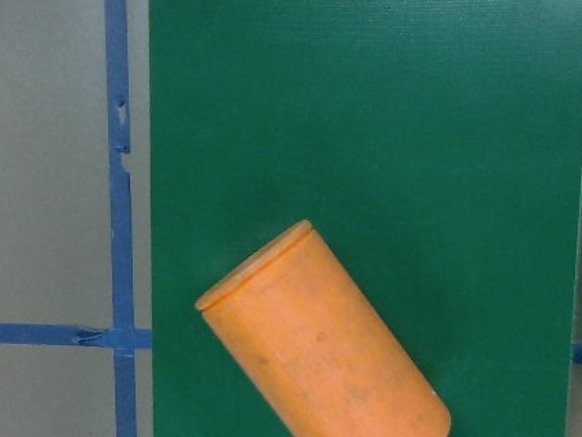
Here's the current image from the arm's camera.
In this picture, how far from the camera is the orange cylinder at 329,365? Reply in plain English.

Maybe 18.6 cm.

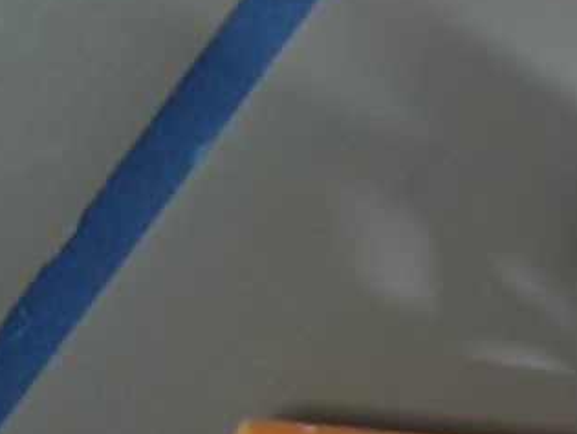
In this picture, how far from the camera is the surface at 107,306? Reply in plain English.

Maybe 15.2 cm.

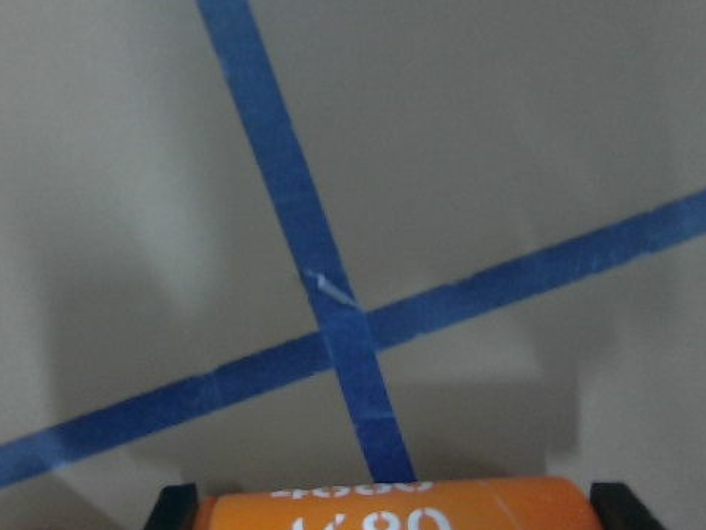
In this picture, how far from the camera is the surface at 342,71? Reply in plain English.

Maybe 14.4 cm.

